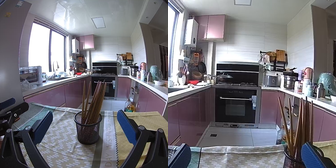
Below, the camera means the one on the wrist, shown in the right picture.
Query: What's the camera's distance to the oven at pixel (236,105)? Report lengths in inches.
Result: 98.4 in.
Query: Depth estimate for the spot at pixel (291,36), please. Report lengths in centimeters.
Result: 280.0 cm.
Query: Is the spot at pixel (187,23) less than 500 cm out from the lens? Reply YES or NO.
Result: YES.
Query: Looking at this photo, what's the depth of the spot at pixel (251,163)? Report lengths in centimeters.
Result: 34.8 cm.
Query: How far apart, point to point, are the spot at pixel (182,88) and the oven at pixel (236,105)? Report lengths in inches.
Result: 43.1 in.
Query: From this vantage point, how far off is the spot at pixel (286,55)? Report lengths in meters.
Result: 3.077 m.
